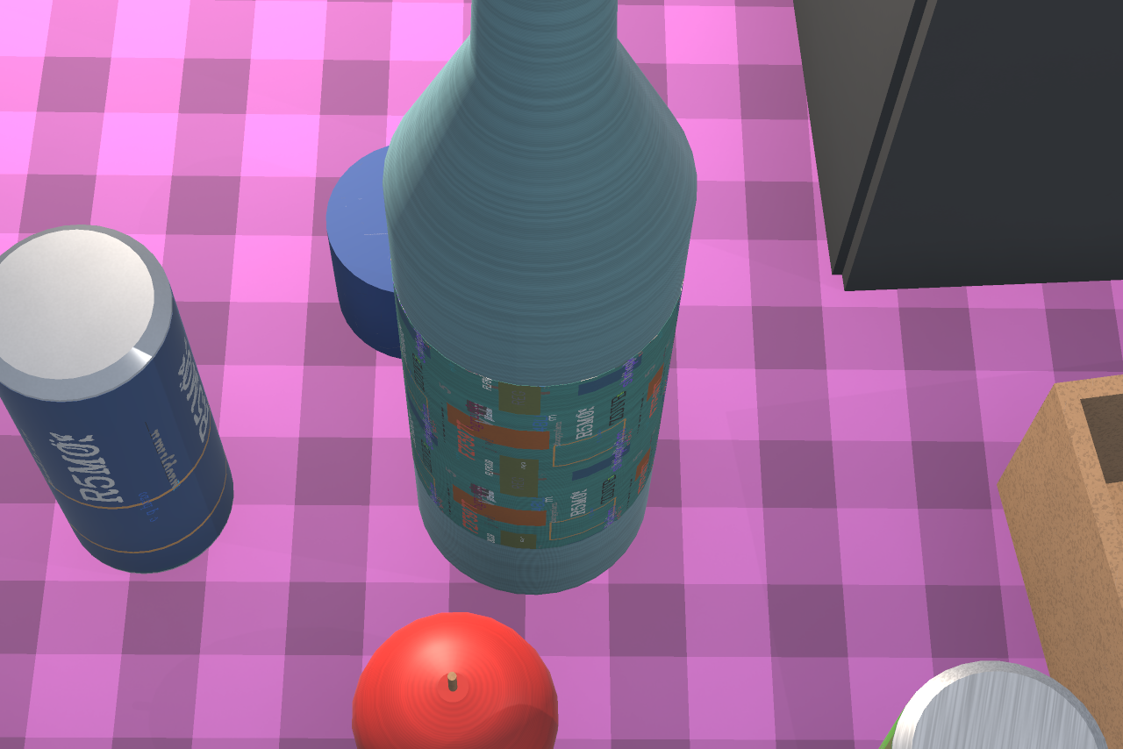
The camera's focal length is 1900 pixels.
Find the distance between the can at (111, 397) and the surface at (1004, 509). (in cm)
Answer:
29
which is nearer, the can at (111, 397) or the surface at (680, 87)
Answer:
can at (111, 397)
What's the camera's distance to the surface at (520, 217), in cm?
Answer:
42
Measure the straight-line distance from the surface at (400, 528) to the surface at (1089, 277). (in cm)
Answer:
25
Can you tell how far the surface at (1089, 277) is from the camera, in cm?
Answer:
66
